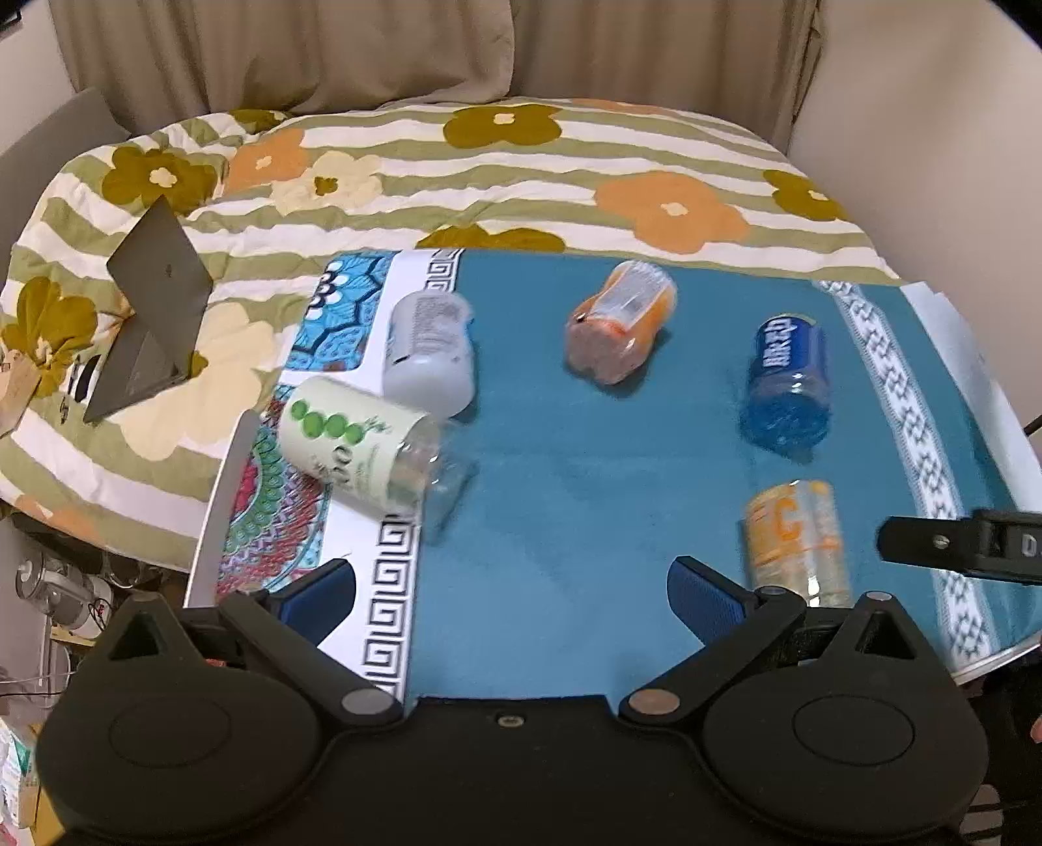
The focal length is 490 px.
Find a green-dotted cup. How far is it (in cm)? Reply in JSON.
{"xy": [365, 450], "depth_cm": 25.3}
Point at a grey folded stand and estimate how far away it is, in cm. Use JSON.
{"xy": [154, 319], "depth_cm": 53.8}
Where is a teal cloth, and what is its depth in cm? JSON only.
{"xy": [587, 495], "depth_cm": 30.5}
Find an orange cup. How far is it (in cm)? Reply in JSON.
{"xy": [619, 319], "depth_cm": 30.3}
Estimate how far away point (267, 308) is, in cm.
65.5
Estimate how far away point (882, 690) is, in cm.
5.1
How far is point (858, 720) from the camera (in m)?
0.05
